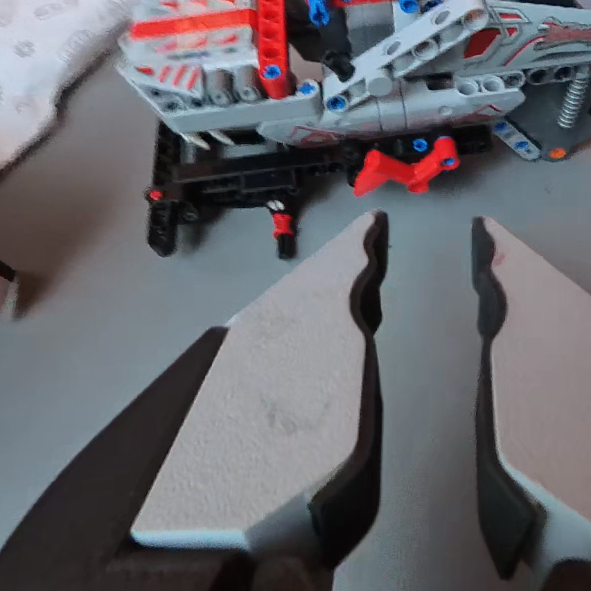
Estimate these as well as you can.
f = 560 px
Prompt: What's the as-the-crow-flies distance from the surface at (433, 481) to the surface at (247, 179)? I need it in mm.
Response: approx 121 mm

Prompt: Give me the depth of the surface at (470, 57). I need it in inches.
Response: 6.2 in or so.

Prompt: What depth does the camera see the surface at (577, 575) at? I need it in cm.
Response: 5.5 cm or so.

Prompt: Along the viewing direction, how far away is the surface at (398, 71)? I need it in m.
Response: I'd say 0.155 m.

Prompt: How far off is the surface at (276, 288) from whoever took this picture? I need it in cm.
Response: The depth is 10.8 cm.

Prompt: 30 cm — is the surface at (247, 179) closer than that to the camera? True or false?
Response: true

